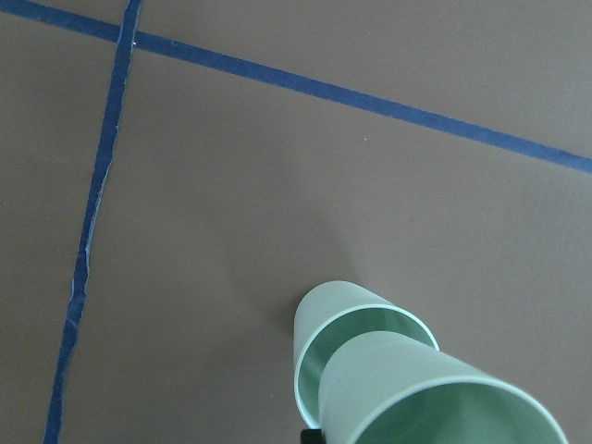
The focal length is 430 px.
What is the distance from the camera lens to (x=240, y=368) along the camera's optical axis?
28.9 cm

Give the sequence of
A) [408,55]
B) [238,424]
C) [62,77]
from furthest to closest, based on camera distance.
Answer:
[238,424] → [408,55] → [62,77]

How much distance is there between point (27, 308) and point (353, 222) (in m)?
0.214

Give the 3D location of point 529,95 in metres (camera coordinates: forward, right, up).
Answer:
(0.286, 0.156, 0.085)

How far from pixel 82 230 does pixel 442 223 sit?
23.3 centimetres

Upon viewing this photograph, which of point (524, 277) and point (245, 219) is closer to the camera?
point (245, 219)

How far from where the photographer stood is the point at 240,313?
284 mm

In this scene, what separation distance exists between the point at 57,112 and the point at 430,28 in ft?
0.767

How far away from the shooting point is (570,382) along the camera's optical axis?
0.321 meters

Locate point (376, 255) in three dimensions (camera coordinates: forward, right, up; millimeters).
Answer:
(289, 54, -22)

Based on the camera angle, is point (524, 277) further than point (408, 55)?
Yes

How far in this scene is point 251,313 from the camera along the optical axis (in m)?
0.285

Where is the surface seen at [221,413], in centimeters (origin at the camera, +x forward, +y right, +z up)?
(29.2, -5.1, -12.9)

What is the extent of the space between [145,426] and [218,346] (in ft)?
0.240

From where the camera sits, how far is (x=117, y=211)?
0.872 ft

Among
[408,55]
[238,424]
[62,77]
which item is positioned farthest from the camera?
[238,424]

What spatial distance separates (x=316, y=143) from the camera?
0.274 metres

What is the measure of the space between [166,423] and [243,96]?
0.220m

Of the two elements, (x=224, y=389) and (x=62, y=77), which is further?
(x=224, y=389)

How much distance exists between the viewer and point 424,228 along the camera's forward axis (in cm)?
29.1

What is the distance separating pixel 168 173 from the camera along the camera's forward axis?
0.266m

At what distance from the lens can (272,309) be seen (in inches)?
11.27

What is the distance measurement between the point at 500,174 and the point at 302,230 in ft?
0.460
